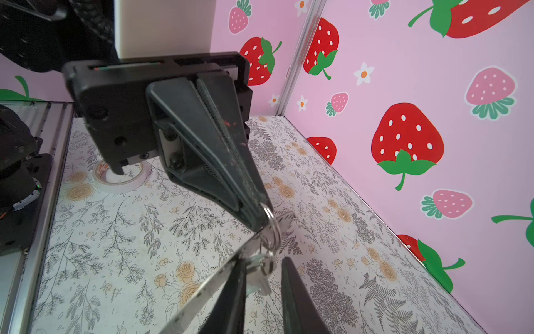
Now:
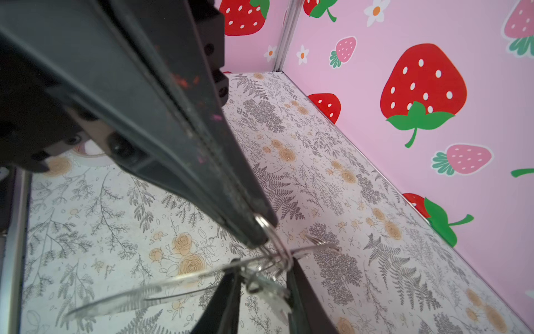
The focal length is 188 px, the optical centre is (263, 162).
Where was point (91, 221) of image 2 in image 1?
[104, 245]
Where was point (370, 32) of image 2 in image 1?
[359, 90]
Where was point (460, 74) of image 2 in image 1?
[436, 130]
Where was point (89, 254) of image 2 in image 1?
[99, 276]
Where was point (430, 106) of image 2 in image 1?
[414, 154]
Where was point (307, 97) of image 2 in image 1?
[306, 139]
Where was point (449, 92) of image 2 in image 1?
[429, 143]
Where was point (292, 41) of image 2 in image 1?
[293, 91]
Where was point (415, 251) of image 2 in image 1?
[411, 294]
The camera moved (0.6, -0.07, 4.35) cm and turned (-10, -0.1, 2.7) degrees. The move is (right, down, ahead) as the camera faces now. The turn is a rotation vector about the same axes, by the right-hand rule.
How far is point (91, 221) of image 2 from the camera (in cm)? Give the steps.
In image 1: (104, 245)
Lens distortion: small
Corrected for the turn = (104, 245) rotated by (10, 0.1, -2.7) degrees = (117, 215)
Parallax in x = 117 − 91 = 26 px
Pixels from centre = 117 − 263 = -146 px
Depth = (focal length × move right − pixels from centre × move ahead) / parallax = (188 × 0.6 − (-146) × 4.35) / 26 = (112.8 − (-635.1)) / 26 = 747.9 / 26 = 28.8 cm
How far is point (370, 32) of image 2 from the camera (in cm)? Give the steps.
In image 1: (359, 90)
Lens distortion: small, but non-square pixels can throw off triangulation
Estimated depth ≈ 51.1 cm
